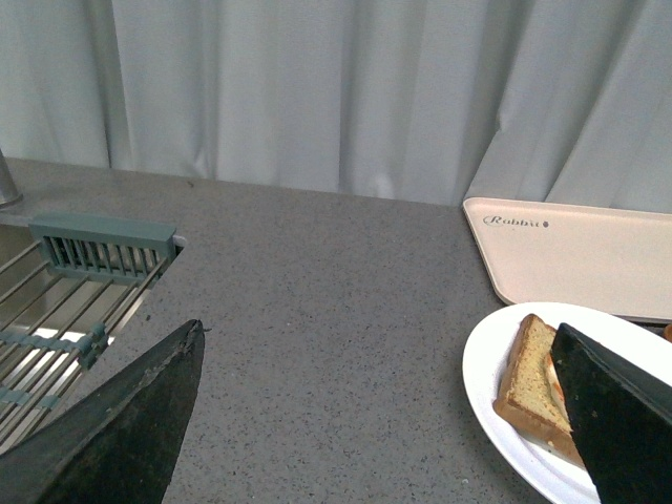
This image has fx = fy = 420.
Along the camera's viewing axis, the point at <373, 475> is 299 millimetres out.
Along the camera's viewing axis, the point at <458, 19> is 529 millimetres out.
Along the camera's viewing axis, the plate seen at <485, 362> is 362 millimetres out.
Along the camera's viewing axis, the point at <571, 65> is 559 millimetres out.
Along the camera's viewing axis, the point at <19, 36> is 612 millimetres out.
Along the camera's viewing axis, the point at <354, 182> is 680 millimetres out.
